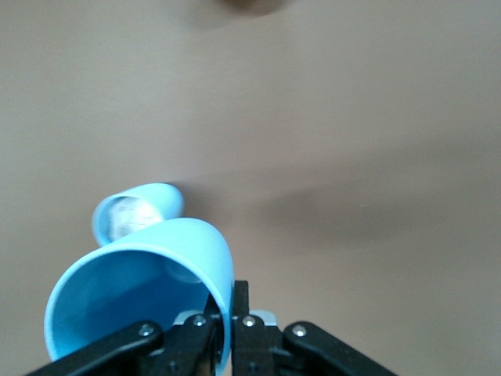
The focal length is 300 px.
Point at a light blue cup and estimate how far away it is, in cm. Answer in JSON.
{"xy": [159, 272], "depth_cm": 22.7}
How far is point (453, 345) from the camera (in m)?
0.444
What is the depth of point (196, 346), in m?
0.099
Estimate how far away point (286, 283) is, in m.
0.437
